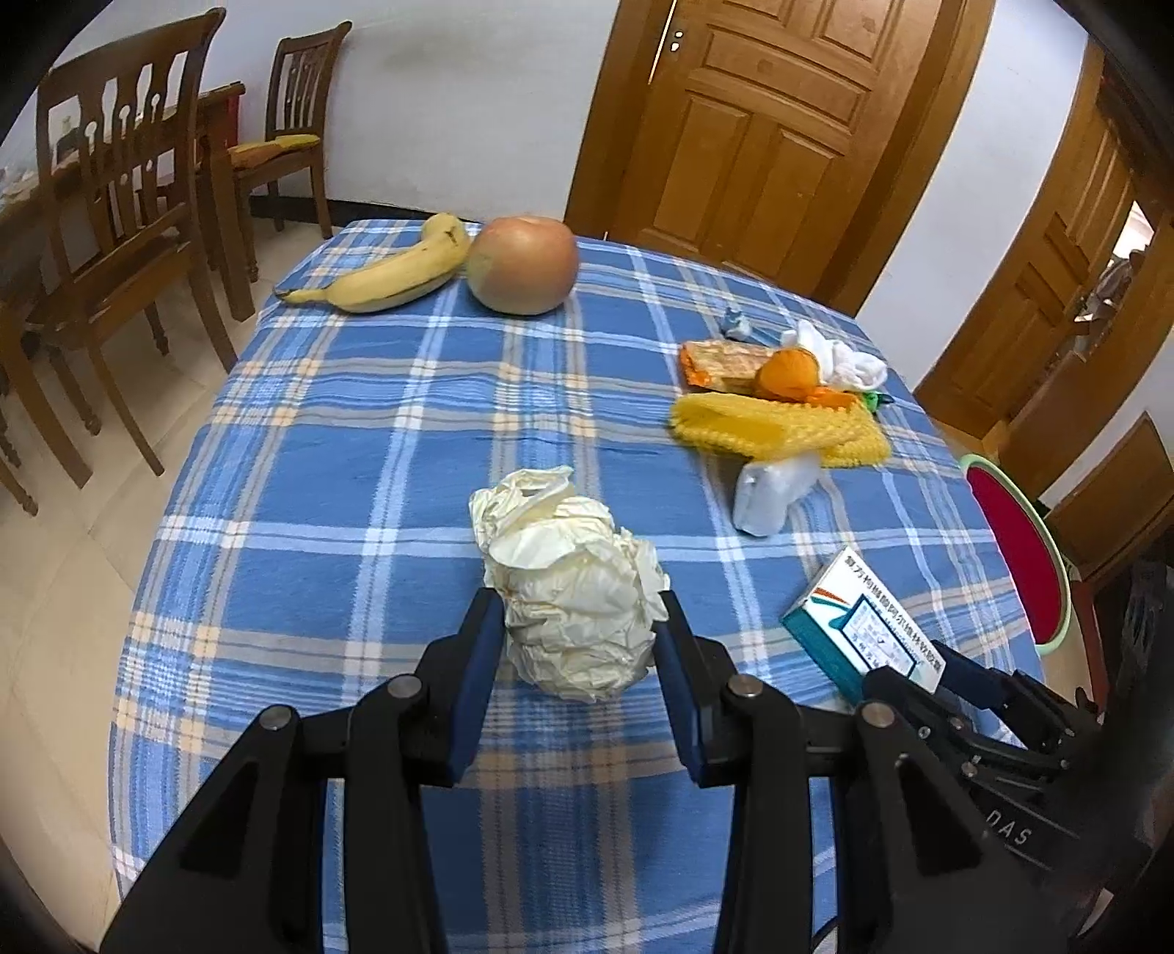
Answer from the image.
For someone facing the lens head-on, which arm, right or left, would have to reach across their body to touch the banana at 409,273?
Left.
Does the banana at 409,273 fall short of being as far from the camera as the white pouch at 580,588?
No.
